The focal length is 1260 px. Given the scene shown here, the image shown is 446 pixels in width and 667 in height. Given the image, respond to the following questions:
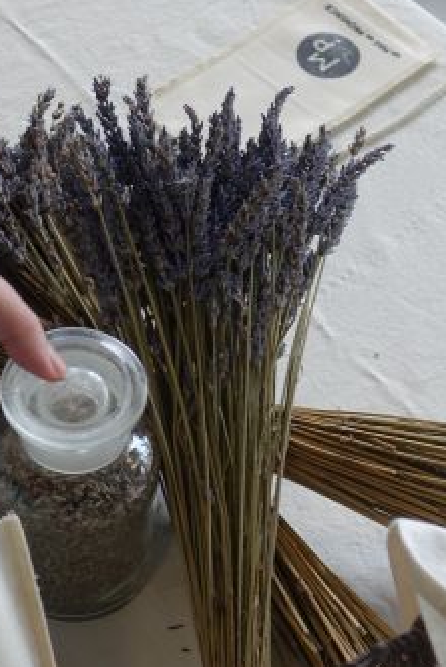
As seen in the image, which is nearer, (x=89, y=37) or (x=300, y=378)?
(x=300, y=378)

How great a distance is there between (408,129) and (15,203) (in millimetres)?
432

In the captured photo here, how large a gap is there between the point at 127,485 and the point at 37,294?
0.20m

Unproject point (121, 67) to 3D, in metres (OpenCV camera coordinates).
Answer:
(-0.10, -0.26, 1.25)

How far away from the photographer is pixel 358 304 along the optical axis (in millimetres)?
1111

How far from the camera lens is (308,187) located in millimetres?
937

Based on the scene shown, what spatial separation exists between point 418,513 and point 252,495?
5.6 inches

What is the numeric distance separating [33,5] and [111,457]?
650 mm

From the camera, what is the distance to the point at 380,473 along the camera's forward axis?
949mm

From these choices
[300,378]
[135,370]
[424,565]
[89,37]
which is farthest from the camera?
[89,37]

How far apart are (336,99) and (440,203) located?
0.50 feet

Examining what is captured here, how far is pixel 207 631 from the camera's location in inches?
32.9

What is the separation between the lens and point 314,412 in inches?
38.9

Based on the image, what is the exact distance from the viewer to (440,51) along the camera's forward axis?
128 cm

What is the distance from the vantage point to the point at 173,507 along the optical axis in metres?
0.89

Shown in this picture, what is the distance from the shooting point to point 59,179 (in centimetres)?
97

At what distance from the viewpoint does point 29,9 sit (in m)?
1.28

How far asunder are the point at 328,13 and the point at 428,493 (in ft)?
1.90

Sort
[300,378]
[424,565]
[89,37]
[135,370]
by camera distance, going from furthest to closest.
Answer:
[89,37] → [300,378] → [135,370] → [424,565]

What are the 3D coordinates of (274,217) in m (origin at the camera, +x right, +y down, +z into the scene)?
(0.04, -0.08, 0.93)

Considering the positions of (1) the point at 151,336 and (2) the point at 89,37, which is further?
(2) the point at 89,37

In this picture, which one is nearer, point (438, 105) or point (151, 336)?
point (151, 336)

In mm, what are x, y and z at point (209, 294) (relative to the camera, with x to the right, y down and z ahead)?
(-10, -28, 910)
